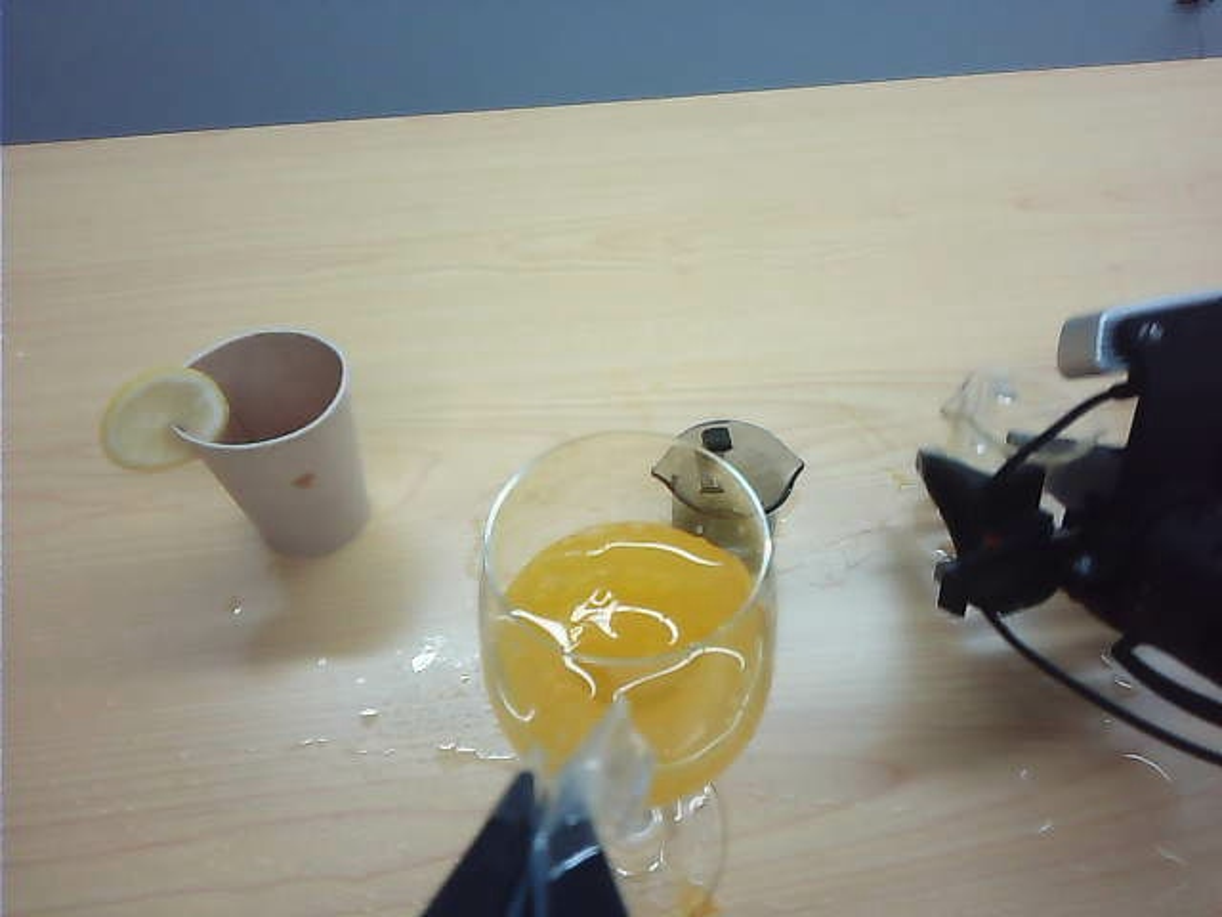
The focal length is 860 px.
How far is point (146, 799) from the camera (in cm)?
35.5
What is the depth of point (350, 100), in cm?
103.9
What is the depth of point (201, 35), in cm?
96.2
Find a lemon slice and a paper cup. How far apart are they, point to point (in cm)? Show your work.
Lemon slice: at (163, 413), depth ≈ 35.9 cm
Paper cup: at (289, 440), depth ≈ 36.0 cm
Gap across the image ≈ 5.2 cm
Depth gap = 36.0 - 35.9 = 0.1 cm
Total distance = sqrt(gap across the image^2 + depth gap^2) = sqrt(5.2^2 + 0.1^2) = 5.2 cm
